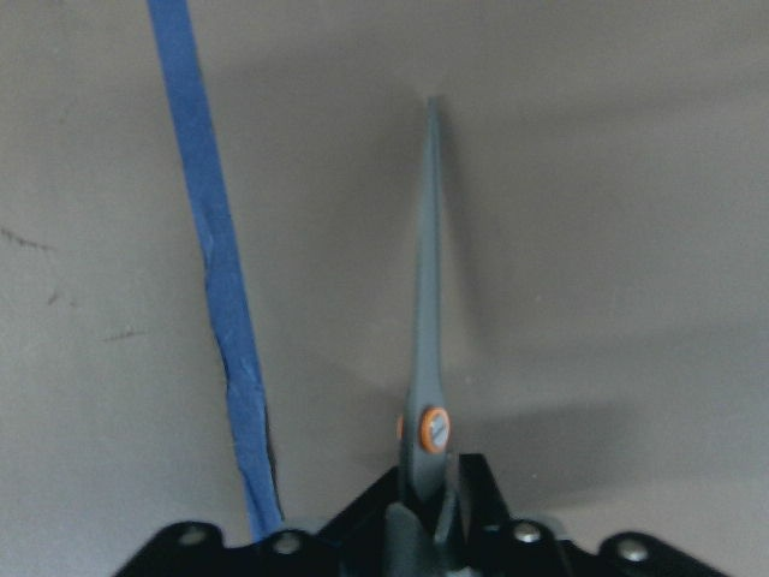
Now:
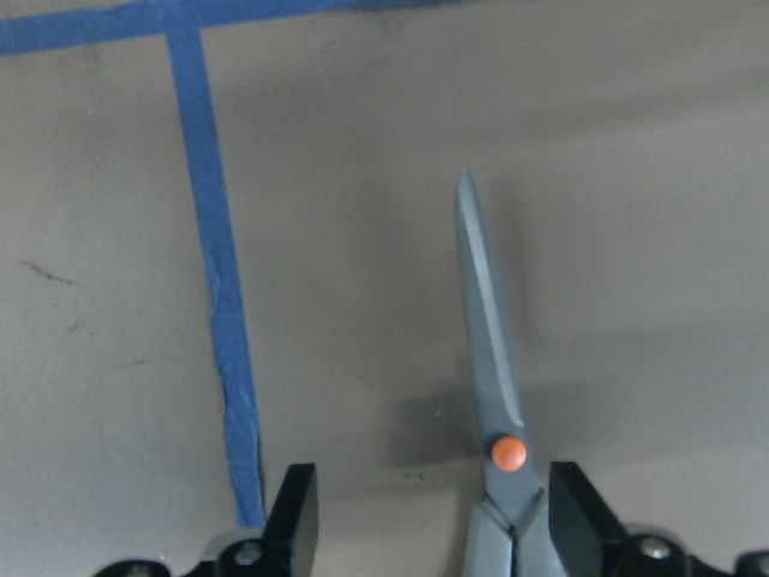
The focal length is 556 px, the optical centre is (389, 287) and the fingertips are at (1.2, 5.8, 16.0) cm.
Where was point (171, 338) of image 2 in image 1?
[162, 306]
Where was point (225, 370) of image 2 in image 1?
[224, 341]
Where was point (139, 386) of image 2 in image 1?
[130, 361]
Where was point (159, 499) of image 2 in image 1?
[159, 487]
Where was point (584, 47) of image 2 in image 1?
out of view
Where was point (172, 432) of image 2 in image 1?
[169, 411]
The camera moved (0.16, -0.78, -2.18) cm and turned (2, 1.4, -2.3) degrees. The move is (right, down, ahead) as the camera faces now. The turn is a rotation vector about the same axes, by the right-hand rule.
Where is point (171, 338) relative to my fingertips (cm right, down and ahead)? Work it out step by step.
In image 1: (162, 306)
Lens distortion: small
With the camera's turn undone = (162, 306) rotated by (-2, -1.4, 2.3) degrees = (145, 316)
Shift in x = 145 - 171 = -26 px
Pixels from centre = 145 - 389 = -244 px
Depth = (focal length * move right - pixels from centre * move ahead) / shift = (556 * 0.16 - (-244) * (-2.18)) / (-26) = (88.96 - 531.92) / (-26) = -442.96 / (-26) = 17.0 cm
Right of the camera = (x - centre x) * depth / focal length = (171 - 389) * 17.0 / 556 = -6.7 cm
Down from the camera = (y - centre y) * depth / focal length = (338 - 287) * 17.0 / 556 = 1.6 cm
From the fingertips = (right, down, depth) - fingertips = (-6.7, 1.6, 17.0) - (1.2, 5.8, 16.0) = (-7.9, -4.2, 1.0) cm
Between the fingers? no
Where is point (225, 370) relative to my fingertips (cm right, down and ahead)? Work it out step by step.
In image 1: (224, 341)
Lens distortion: small
With the camera's turn undone = (224, 341) rotated by (-2, -1.4, 2.3) degrees = (206, 354)
Shift in x = 206 - 225 = -19 px
Pixels from centre = 206 - 389 = -183 px
Depth = (focal length * move right - pixels from centre * move ahead) / shift = (556 * 0.16 - (-183) * (-2.18)) / (-19) = (88.96 - 398.94) / (-19) = -309.98 / (-19) = 16.3 cm
Right of the camera = (x - centre x) * depth / focal length = (225 - 389) * 16.3 / 556 = -4.8 cm
Down from the camera = (y - centre y) * depth / focal length = (370 - 287) * 16.3 / 556 = 2.4 cm
From the fingertips = (right, down, depth) - fingertips = (-4.8, 2.4, 16.3) - (1.2, 5.8, 16.0) = (-6.0, -3.4, 0.3) cm
Between the fingers? no
